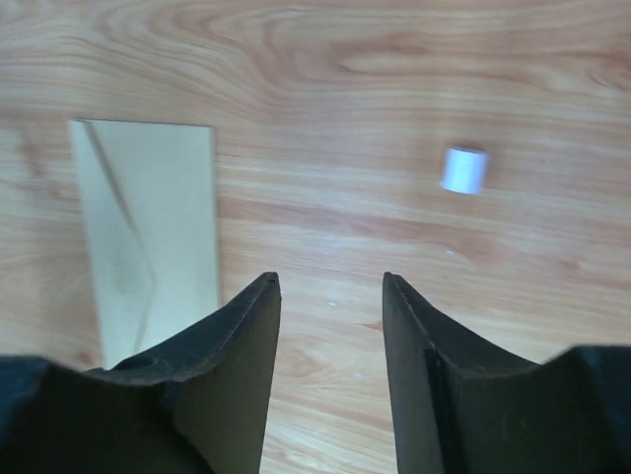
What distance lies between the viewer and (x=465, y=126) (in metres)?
0.222

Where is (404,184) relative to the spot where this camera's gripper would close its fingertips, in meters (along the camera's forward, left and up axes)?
(0.091, -0.052, 0.047)

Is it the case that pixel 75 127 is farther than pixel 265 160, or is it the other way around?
pixel 75 127

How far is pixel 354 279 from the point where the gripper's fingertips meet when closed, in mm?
121

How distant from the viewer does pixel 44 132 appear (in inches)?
12.14

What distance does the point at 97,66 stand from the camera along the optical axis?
0.280 metres

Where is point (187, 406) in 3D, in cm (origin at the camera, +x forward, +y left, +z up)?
(6.4, 1.9, -2.5)

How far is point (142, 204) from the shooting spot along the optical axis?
0.300 metres

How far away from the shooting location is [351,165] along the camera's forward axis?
24.7 centimetres

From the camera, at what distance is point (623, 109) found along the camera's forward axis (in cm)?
19.7

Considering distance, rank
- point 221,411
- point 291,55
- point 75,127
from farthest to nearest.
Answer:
point 75,127 → point 291,55 → point 221,411

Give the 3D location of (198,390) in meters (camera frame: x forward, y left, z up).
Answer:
(0.069, 0.019, -0.025)

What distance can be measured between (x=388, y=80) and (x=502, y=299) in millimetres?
140

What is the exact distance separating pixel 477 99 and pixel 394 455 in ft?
0.791

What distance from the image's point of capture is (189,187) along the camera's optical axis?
284mm

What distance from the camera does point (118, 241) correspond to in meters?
0.316

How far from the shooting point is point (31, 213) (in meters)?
0.335

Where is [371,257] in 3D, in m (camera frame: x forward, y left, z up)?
(0.259, -0.034, -0.012)

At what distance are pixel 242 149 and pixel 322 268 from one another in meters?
0.090

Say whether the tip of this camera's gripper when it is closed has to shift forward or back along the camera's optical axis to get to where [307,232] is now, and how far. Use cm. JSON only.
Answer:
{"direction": "forward", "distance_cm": 11.8}

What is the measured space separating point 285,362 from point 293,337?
0.023m

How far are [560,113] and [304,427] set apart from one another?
264 millimetres

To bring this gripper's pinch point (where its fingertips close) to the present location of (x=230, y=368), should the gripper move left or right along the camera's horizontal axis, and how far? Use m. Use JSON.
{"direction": "left", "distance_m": 0.017}

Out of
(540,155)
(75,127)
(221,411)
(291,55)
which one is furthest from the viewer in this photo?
(75,127)

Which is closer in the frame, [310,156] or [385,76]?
[385,76]

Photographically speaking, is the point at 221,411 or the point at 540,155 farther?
the point at 540,155
